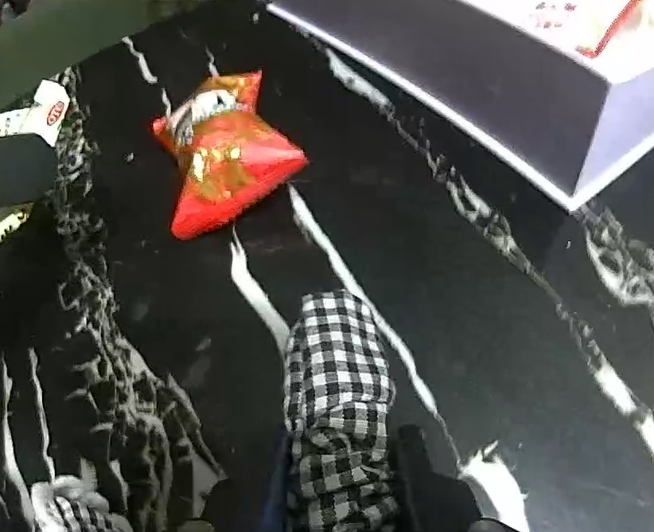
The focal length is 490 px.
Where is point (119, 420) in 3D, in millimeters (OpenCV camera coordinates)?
(-67, 48, 141)

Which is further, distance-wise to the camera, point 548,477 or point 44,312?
point 44,312

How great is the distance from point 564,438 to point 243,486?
0.09 m

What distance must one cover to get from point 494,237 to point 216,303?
0.10 meters

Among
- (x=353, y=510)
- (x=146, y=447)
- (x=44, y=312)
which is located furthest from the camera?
(x=44, y=312)

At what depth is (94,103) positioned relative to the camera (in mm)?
249

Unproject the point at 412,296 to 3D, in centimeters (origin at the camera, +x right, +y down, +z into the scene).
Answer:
(2.7, 1.0, 15.3)

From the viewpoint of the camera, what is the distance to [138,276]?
0.564 feet

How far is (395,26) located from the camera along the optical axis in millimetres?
193

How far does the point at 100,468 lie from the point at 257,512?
7.9 cm

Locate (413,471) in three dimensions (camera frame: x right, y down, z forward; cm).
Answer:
(1.8, 4.2, 9.4)

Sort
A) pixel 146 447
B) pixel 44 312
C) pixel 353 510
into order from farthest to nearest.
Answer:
pixel 44 312 > pixel 146 447 > pixel 353 510

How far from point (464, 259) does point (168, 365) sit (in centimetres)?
10.3

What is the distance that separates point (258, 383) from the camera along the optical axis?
143mm

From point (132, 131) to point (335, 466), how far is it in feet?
0.64

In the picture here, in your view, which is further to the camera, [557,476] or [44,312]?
[44,312]

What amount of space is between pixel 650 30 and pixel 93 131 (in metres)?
0.33

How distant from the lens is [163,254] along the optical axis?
176mm

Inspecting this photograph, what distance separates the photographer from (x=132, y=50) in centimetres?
27.9

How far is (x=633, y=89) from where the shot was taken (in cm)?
12.9

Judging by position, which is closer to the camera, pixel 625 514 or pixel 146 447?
pixel 625 514

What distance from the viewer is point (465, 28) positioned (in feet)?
0.52

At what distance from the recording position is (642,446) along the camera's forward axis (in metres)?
0.11
